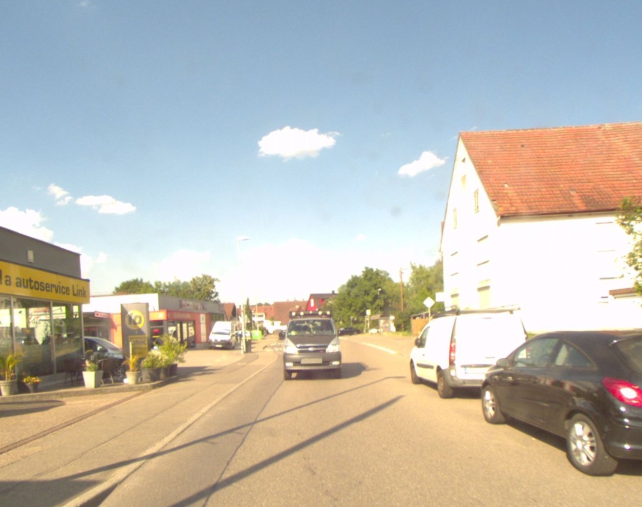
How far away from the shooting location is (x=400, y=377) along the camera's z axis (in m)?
14.1

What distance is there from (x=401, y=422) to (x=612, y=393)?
3.78 meters

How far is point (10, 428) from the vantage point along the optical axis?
760cm

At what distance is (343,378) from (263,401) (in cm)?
445

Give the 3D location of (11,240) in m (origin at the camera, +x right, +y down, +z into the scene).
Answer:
(-8.10, -0.29, 11.65)

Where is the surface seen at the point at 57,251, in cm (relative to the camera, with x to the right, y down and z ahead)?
(-827, 0, 1397)

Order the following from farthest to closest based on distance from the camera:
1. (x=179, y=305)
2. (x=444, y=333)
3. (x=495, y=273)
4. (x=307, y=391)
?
(x=179, y=305)
(x=495, y=273)
(x=307, y=391)
(x=444, y=333)

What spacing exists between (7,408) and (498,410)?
10196 millimetres

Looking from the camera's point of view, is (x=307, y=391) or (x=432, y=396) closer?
(x=432, y=396)

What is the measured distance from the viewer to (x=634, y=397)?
4.06 meters

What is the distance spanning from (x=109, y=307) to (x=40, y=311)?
22.1 meters

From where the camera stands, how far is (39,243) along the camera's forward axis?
13.0 m

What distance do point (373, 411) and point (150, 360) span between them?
7595mm

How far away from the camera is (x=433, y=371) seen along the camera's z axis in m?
10.0

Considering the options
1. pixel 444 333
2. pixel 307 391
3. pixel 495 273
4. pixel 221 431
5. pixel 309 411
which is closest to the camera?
pixel 221 431

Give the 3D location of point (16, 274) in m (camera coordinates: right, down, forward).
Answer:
(-7.85, 0.57, 11.30)

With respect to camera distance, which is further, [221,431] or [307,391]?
[307,391]

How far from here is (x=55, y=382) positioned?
1273 cm

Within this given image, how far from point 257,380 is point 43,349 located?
7872 mm

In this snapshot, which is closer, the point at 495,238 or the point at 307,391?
the point at 307,391

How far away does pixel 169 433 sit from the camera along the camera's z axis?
686 cm

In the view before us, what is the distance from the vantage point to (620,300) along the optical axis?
20.2 m

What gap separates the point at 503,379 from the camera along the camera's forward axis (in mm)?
6379
